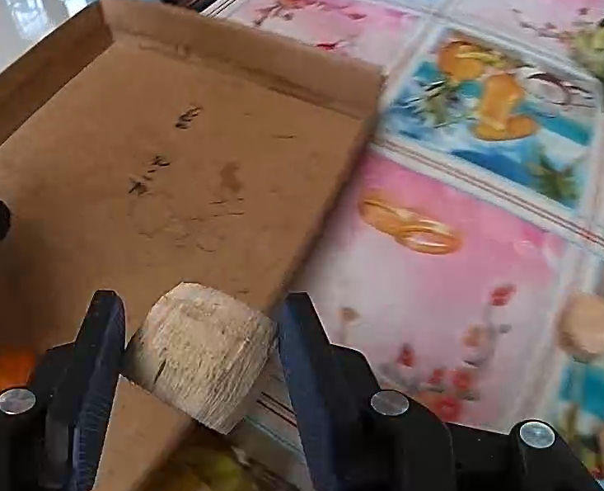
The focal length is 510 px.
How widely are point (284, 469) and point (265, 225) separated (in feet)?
0.367

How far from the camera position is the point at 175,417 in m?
0.186

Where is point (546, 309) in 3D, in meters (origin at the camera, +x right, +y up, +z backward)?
(0.114, -0.032, -0.214)

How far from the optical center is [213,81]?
0.291 metres

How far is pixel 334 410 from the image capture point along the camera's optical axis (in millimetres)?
83

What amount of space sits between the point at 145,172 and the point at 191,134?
0.035 meters

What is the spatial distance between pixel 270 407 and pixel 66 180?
6.32 inches

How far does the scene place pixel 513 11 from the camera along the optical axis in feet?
1.160

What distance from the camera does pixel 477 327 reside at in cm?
21.3

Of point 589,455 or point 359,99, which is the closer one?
point 589,455

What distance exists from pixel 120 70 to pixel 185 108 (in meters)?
0.065

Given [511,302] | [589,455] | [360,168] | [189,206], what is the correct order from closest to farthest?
1. [589,455]
2. [511,302]
3. [189,206]
4. [360,168]

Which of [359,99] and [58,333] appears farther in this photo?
[359,99]

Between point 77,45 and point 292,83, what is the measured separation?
5.83 inches

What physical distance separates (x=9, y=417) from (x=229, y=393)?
0.053 metres

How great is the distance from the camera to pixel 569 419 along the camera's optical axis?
18.6 centimetres

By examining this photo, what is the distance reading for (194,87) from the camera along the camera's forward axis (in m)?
0.288

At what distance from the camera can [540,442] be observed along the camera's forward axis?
7.6cm

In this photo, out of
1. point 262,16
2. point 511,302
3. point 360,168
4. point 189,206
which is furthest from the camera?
point 262,16

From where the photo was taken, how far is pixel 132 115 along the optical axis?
276mm

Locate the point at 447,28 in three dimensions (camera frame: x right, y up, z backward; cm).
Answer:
(11.4, 15.3, -33.9)

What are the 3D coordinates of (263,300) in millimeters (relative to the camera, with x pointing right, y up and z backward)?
(-16, -24, -217)

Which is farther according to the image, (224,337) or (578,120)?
(578,120)
